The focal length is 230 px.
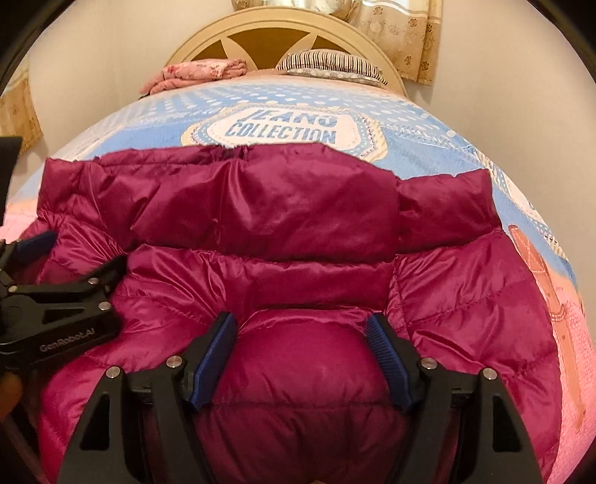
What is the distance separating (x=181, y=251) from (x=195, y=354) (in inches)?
2.53

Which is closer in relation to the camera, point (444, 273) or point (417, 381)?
point (417, 381)

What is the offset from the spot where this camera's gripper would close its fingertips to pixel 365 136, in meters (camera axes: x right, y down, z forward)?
(0.102, -0.227, 0.185)

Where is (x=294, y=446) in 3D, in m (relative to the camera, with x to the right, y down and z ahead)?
(-0.002, 0.070, 0.064)

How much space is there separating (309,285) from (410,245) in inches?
2.36

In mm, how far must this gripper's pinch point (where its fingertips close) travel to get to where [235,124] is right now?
337

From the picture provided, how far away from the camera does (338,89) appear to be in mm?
656

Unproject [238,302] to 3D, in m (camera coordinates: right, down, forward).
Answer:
(-0.031, 0.022, 0.109)

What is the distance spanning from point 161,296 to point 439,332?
143 millimetres

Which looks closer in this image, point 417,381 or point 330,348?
point 417,381

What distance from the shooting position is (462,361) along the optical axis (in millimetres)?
79

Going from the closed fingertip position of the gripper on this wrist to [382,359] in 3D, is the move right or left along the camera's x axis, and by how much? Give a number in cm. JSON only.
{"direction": "right", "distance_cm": 3.3}

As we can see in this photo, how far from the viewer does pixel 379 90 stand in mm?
797

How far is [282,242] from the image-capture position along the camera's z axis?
4.15 inches

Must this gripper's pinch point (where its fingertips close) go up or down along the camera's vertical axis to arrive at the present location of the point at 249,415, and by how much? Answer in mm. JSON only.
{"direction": "down", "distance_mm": 22}

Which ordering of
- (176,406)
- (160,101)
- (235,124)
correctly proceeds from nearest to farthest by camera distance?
(176,406), (235,124), (160,101)

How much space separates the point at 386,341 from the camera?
84 millimetres

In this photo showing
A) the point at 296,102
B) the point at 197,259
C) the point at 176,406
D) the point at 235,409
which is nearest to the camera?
the point at 176,406

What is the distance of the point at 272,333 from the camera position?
0.335ft

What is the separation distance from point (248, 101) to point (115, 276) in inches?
19.91

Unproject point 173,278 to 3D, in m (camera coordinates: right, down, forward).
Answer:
(-0.068, 0.011, 0.108)

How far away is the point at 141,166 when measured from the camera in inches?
4.72

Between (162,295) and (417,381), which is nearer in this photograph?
(417,381)

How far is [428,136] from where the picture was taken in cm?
38.0

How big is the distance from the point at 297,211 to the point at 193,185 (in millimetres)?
58

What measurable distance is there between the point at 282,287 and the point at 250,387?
0.160ft

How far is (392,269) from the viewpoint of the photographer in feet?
0.375
